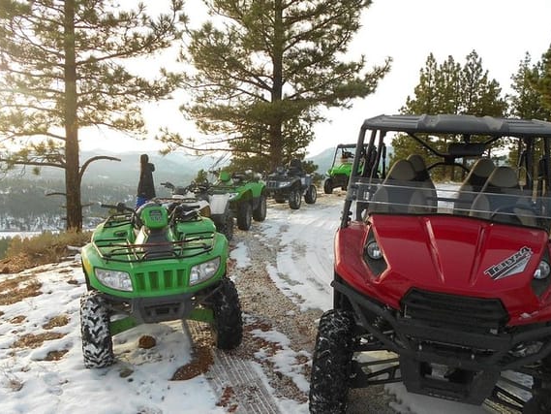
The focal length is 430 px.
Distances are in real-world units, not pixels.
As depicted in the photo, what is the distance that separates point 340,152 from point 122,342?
13.1 meters

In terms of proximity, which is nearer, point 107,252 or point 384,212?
point 384,212

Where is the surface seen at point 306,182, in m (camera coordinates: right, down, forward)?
(1.02, -0.80, 14.13)

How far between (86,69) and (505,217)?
11.2 meters

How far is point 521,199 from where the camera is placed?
313 cm

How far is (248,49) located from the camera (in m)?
15.4

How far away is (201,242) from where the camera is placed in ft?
14.0

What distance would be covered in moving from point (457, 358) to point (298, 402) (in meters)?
1.39

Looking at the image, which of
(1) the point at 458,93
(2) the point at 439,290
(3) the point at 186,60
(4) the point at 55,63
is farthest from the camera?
(1) the point at 458,93

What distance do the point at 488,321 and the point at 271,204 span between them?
45.2ft

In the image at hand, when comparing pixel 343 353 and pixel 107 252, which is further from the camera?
pixel 107 252

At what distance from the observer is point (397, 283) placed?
2.52m

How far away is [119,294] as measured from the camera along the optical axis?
3.64m

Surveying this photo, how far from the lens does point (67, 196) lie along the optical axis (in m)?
11.6

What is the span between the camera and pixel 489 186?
11.3ft

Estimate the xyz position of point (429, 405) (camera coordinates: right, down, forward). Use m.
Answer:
(1.13, 1.45, 3.14)

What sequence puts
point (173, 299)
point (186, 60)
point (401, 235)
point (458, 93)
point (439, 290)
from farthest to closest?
point (458, 93) → point (186, 60) → point (173, 299) → point (401, 235) → point (439, 290)

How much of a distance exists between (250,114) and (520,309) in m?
13.8

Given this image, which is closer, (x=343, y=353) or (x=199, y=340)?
(x=343, y=353)

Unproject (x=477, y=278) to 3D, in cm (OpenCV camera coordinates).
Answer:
(115, 41, 244)

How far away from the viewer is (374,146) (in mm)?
4257

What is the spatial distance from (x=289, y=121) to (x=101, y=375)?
45.0 ft

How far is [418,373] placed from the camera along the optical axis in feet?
8.08
